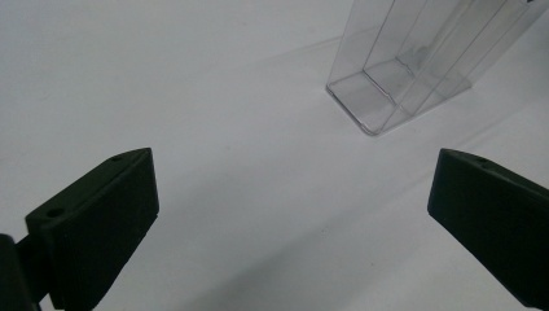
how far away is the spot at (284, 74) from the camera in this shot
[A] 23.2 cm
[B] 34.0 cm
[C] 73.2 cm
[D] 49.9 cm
[A] 23.2 cm
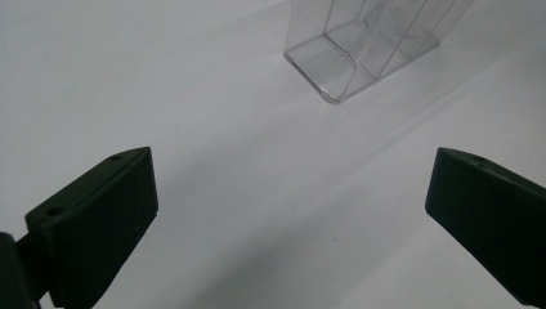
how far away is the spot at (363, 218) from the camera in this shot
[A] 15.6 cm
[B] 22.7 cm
[A] 15.6 cm
